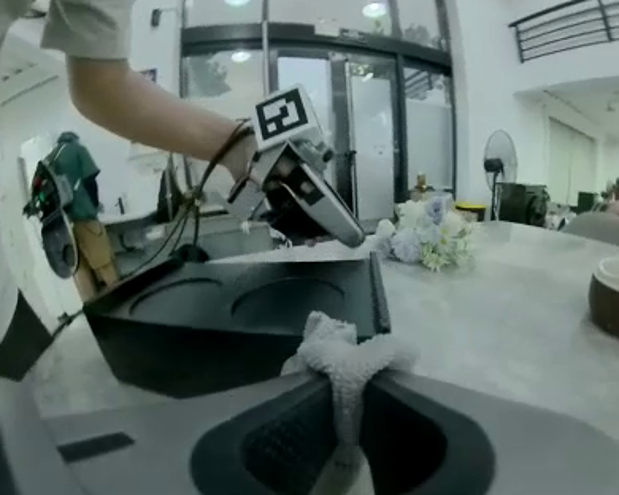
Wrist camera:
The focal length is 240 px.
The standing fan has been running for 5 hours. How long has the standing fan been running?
The standing fan has been running for 5 hours.

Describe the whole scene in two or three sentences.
A pale table holds a black box with round recesses on top and a bunch of pale blue and white flowers. An arm reaches in from the upper left with a device that has a black-and-white square marker on it, while a gripper in the foreground has white fabric between its jaws. Behind the table are glass doors, a fan and a person in a green top.

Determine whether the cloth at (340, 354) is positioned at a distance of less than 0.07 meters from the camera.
nope

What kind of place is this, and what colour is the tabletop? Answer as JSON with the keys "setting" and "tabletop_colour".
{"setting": "indoor room with large glass doors", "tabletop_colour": "white"}

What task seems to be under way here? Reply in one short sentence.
A gripper seems to be handling a piece of white cloth beside a black box.

